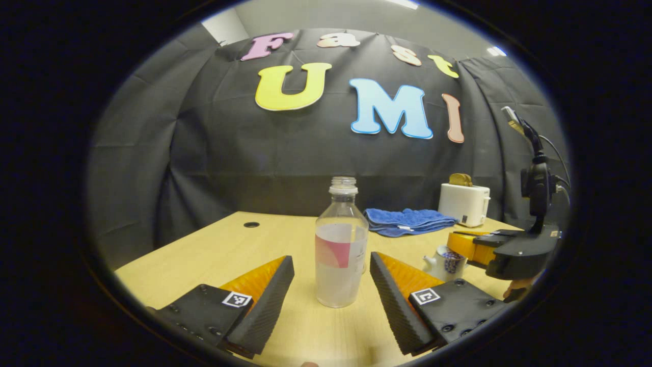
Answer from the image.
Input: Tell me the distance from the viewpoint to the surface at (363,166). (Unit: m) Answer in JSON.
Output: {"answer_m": 0.609}
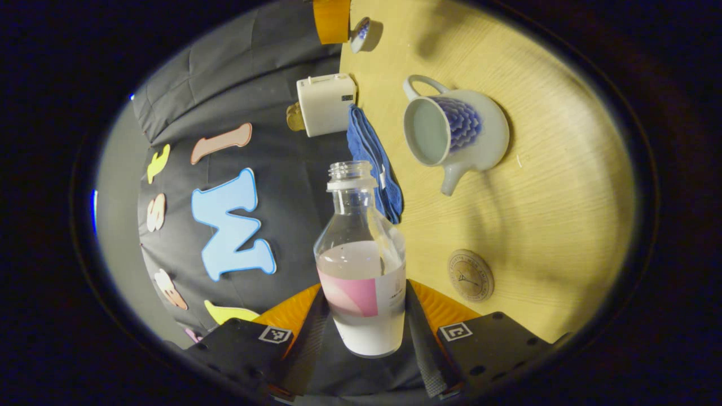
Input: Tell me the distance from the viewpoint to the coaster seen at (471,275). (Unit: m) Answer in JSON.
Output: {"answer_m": 0.233}
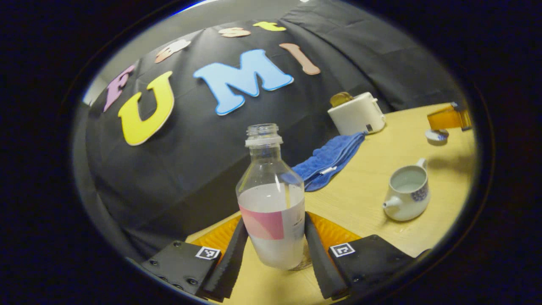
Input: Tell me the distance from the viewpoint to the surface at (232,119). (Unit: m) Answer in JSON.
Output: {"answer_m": 0.464}
